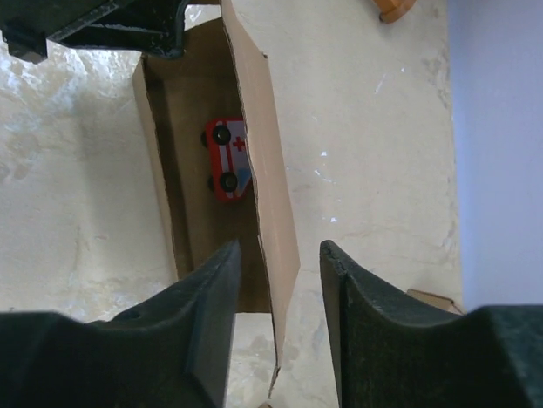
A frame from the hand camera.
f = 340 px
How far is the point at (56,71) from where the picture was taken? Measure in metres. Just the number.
0.247

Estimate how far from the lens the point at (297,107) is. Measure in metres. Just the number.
0.347

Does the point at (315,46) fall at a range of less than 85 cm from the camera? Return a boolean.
True

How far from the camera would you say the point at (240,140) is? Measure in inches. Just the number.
11.6

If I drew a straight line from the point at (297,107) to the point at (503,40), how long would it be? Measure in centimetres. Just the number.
29.7

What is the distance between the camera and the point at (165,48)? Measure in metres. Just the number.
0.199

